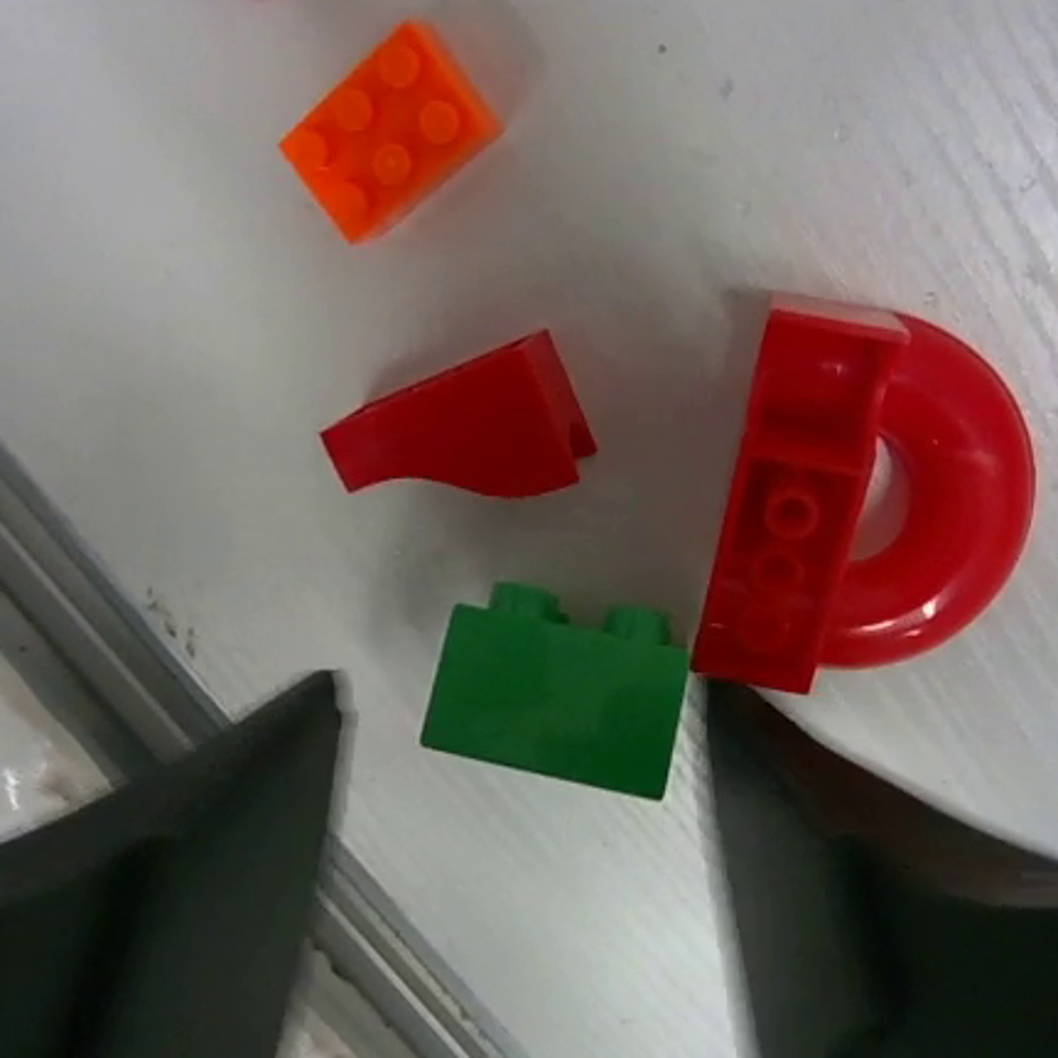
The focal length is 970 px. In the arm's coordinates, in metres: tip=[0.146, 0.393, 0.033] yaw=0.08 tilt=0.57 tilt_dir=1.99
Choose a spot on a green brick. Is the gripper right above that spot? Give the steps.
Green brick: at (546, 695)
Spot straight below the gripper: (520, 687)
Error right in the image ~ 0.009 m
Error up in the image ~ 0.011 m
Image right, in the arm's axes = (cos(yaw), sin(yaw)) = (cos(0.08), sin(0.08)) = (0.997, 0.080)
Image up, in the arm's axes = (-sin(yaw), cos(yaw)) = (-0.080, 0.997)
Move = error right * image right + error up * image up = 0.009 * (0.997, 0.080) + 0.011 * (-0.080, 0.997) = (0.008, 0.012) m
Target = tip + move = (0.146, 0.393) + (0.008, 0.012) = (0.154, 0.405) m
Distance to move = sqrt(0.008**2 + 0.012**2) = 0.014 m
Lined up (within 0.02 m)? 0.014 < 0.02, so yes
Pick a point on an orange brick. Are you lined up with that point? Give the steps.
Orange brick: at (398, 126)
Spot straight below the gripper: (520, 687)
Error right in the image ~ -0.013 m
Error up in the image ~ 0.079 m
Image right, in the arm's axes = (cos(yaw), sin(yaw)) = (cos(0.08), sin(0.08)) = (0.997, 0.080)
Image up, in the arm's axes = (-sin(yaw), cos(yaw)) = (-0.080, 0.997)
Move = error right * image right + error up * image up = -0.013 * (0.997, 0.080) + 0.079 * (-0.080, 0.997) = (-0.019, 0.078) m
Target = tip + move = (0.146, 0.393) + (-0.019, 0.078) = (0.127, 0.471) m
Distance to move = sqrt((-0.019)**2 + 0.078**2) = 0.080 m
Lined up (within 0.02 m)? 0.080 >= 0.02, so no
